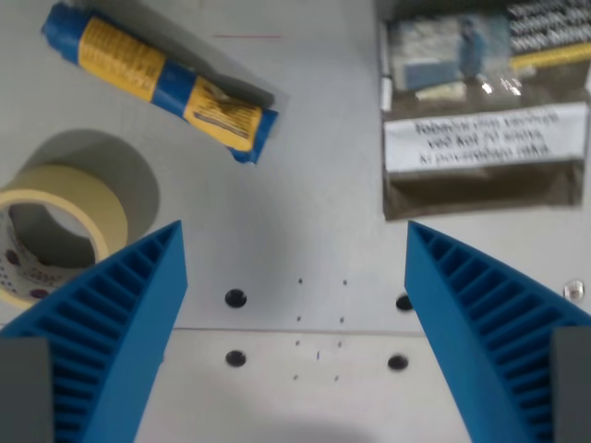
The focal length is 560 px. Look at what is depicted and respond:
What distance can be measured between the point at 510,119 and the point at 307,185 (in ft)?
0.492

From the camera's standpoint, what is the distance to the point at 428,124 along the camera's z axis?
1.292 feet

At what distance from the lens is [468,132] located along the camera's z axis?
1.301 feet

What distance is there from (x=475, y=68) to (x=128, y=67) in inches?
8.47

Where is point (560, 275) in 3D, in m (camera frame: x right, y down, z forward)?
(0.210, 0.039, 0.451)

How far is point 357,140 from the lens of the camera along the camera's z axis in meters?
0.401

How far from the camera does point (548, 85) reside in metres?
0.383

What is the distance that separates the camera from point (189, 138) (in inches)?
15.70

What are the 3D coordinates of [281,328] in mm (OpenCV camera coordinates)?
(-14, 85, 469)

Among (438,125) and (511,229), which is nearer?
(438,125)

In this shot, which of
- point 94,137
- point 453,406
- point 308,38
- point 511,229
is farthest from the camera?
point 453,406

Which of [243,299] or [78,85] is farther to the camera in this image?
[243,299]

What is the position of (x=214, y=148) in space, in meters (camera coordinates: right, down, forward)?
(-0.060, -0.057, 0.402)

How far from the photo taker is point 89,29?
33.9 cm

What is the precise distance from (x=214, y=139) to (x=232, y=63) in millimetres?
55

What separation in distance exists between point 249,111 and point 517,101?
0.603 feet

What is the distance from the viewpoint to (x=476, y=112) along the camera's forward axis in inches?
15.34

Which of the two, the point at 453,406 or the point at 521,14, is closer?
the point at 521,14

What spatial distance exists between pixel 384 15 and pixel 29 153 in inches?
10.43

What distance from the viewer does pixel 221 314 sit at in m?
0.462

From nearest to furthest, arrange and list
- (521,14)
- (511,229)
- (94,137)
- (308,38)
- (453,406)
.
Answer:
(521,14), (308,38), (94,137), (511,229), (453,406)

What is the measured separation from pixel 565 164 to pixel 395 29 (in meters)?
0.166

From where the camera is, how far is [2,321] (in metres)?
0.466
